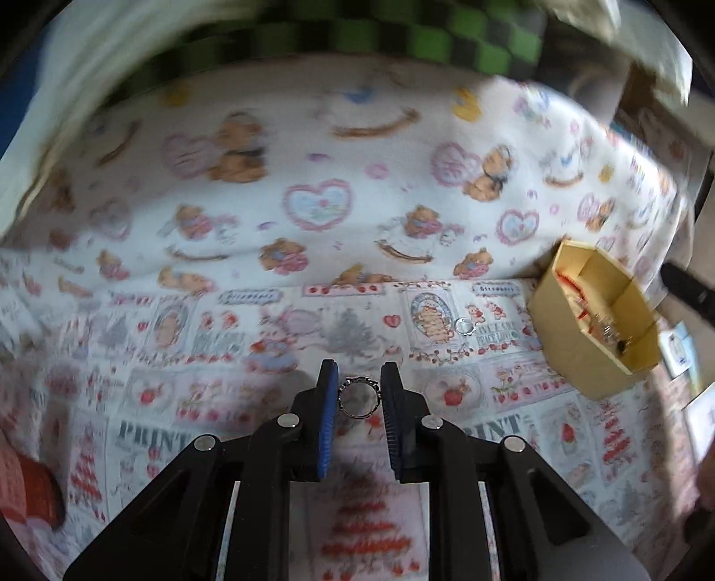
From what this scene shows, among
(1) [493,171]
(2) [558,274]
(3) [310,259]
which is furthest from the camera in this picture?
(2) [558,274]

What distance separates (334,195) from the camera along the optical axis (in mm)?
134

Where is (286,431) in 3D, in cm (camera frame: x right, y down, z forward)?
(-1.9, 3.7, 6.8)

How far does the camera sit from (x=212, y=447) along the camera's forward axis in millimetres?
58

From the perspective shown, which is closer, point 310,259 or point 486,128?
point 486,128

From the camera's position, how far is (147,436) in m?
0.104

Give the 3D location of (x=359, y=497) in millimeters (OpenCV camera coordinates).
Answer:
(2, 91, 102)

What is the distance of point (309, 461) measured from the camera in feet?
0.203

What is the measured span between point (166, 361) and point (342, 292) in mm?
124

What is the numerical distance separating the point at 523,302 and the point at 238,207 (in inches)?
8.09

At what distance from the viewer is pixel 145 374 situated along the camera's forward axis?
0.129 metres

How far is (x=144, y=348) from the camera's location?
0.141m

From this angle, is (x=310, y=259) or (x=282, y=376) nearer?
(x=282, y=376)

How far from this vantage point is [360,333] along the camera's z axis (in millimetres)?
161

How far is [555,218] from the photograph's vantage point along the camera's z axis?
15.7cm

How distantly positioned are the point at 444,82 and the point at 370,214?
0.082 meters

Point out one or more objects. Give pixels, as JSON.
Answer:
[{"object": "gold octagonal box", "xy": [594, 313]}, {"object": "silver beaded ring", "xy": [359, 397]}]

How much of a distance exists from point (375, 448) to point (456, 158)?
15.1 centimetres
